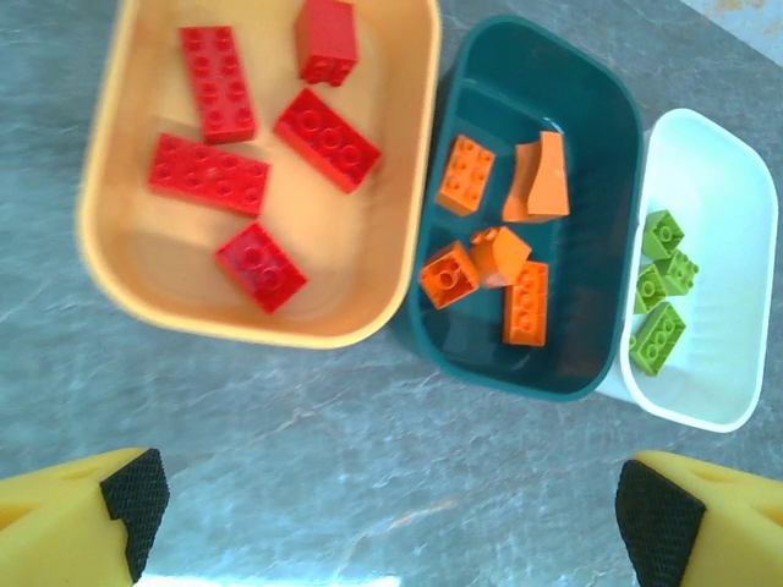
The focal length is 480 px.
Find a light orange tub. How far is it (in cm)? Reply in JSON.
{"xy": [244, 330], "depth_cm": 23.3}
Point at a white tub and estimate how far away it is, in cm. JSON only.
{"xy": [722, 245], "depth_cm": 44.6}
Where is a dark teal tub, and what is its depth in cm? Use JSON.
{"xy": [587, 159], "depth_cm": 39.6}
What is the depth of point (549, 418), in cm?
38.6
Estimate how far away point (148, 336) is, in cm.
27.5
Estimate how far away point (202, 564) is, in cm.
27.8
